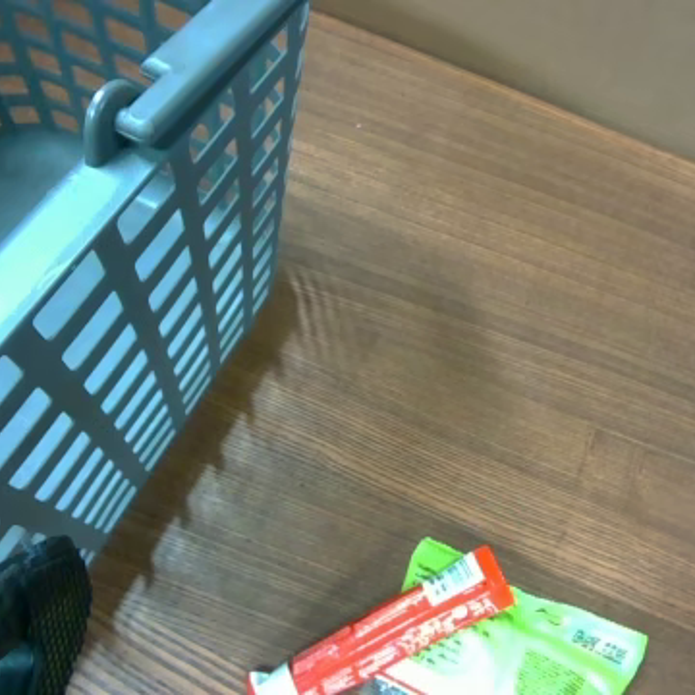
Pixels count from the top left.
Input: Quick one: is the gripper right or left of the pale green printed packet located at (541,649) in the frame?
[a] left
[b] right
Output: a
Input: Which lateral direction should the red-white packet located at (464,595) be displaced in so that it is horizontally centred in the frame, the camera remaining stationary?
[a] right
[b] left
Output: b
